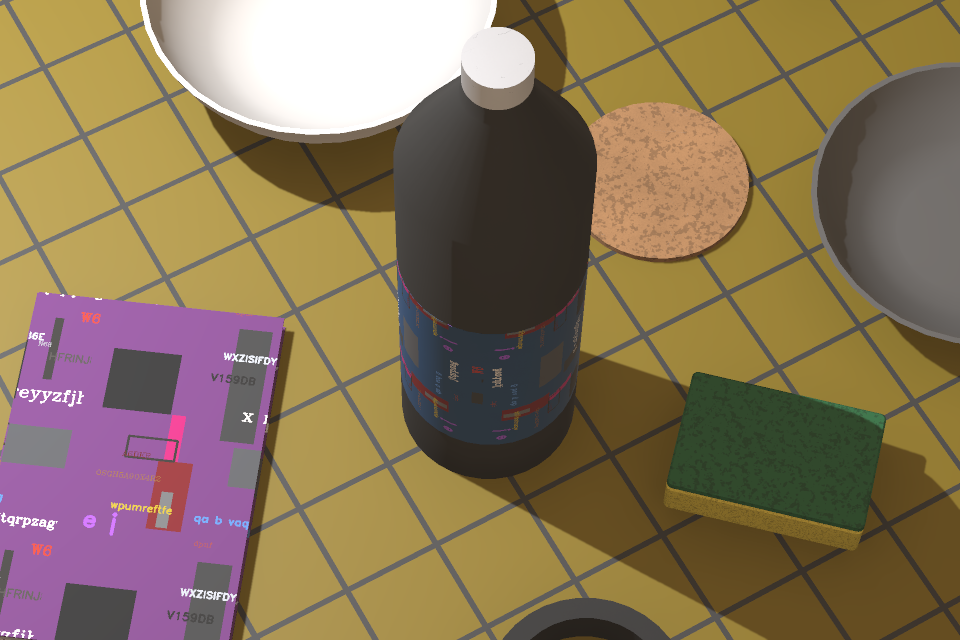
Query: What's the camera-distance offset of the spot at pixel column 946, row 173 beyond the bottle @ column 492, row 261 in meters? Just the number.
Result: 0.3
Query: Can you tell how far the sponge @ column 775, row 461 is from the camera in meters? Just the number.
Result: 1.3
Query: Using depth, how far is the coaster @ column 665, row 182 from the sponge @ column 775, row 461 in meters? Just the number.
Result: 0.2
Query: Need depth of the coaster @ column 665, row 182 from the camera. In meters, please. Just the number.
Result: 1.4
